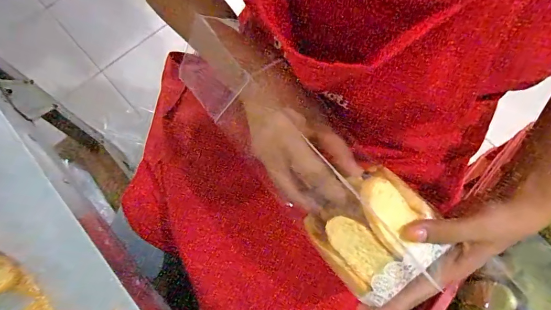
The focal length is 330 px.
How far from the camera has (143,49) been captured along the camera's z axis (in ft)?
4.32

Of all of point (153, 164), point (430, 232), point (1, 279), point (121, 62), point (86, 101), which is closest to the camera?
point (430, 232)

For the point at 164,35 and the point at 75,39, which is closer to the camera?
the point at 75,39

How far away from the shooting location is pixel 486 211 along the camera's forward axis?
27.2cm

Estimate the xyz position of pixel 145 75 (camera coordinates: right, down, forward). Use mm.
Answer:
(-503, -301, 1270)

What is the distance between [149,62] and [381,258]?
125.6cm

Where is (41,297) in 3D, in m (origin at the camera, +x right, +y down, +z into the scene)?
(-0.247, 0.150, 0.329)

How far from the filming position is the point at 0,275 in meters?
0.33

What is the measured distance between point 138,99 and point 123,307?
3.345ft

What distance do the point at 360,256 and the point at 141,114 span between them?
43.48 inches

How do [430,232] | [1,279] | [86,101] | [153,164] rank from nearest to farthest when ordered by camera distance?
[430,232], [1,279], [153,164], [86,101]

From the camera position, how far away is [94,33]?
1284mm

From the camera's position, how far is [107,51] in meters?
1.29

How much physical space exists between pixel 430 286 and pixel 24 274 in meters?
0.41

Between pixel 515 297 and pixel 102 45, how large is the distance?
1.44 meters

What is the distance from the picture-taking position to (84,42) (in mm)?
1233

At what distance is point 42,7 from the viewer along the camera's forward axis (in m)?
1.30

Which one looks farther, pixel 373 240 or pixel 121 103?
pixel 121 103

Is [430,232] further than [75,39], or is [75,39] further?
[75,39]

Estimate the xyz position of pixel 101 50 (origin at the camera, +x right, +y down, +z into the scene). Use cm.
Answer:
(-67.4, -39.9, 127.4)

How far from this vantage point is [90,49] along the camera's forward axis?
1.24 meters

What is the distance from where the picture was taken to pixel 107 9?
138.4cm

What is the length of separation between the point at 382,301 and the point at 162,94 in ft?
1.22
